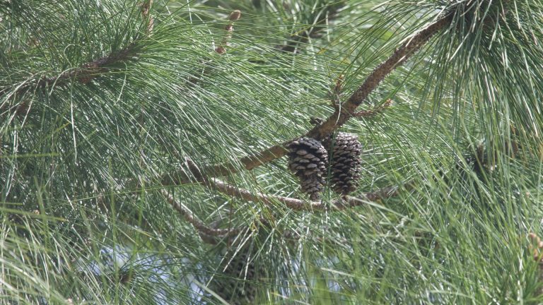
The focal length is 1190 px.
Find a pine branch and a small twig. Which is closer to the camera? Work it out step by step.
Pine branch: at (337, 114), depth ≈ 165.7 cm
Small twig: at (288, 201), depth ≈ 183.4 cm
Depths: 165.7 < 183.4
Closer: pine branch
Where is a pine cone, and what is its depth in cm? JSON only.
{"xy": [344, 162], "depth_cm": 169.9}
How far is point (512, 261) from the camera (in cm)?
140.9
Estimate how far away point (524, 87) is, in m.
1.558
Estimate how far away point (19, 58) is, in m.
1.873
